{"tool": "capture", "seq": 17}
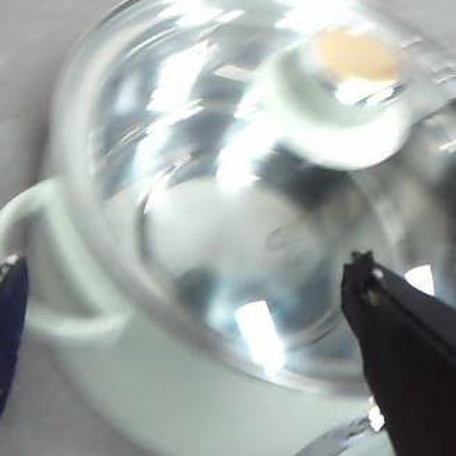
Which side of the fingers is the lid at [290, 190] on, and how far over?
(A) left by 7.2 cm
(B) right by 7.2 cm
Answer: (B) right by 7.2 cm
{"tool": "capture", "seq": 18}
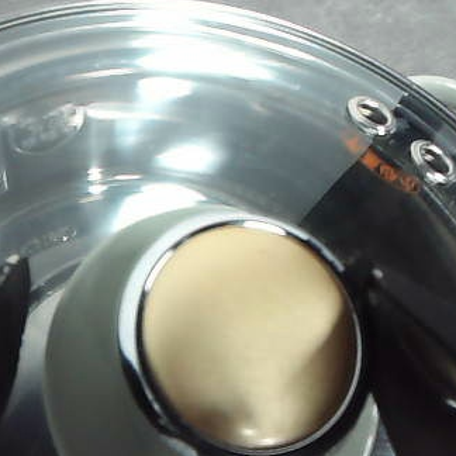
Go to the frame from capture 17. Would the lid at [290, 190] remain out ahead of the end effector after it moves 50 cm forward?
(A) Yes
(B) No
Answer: (B) No
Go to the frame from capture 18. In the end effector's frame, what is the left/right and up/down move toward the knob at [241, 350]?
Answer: Right by 0.9 cm and down by 0.0 cm.
